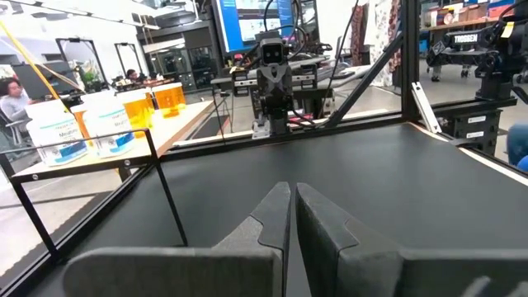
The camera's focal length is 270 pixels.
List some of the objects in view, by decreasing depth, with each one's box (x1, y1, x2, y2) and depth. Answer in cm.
- computer monitor: [12, 61, 76, 99], 352.4 cm
- cardboard box: [458, 7, 469, 21], 351.5 cm

